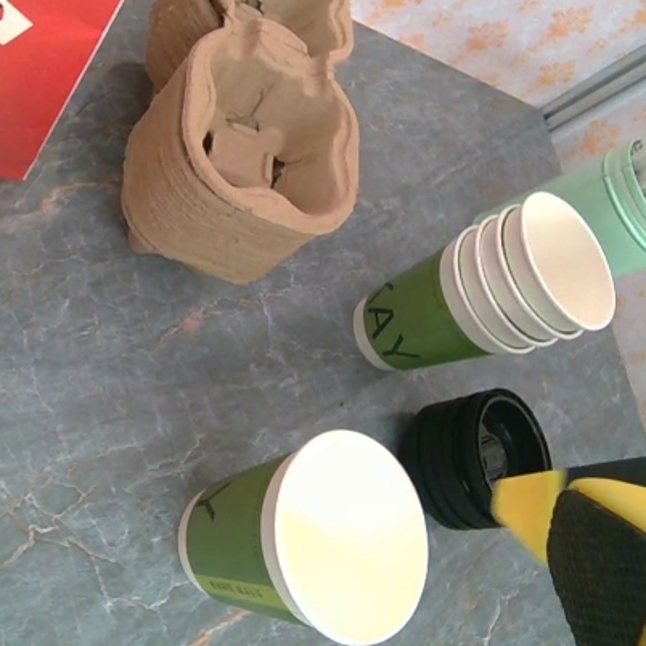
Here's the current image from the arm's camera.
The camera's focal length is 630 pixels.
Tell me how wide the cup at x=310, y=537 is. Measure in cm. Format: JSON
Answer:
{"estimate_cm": 11.4}
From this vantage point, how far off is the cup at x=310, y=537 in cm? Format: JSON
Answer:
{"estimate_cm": 26.6}
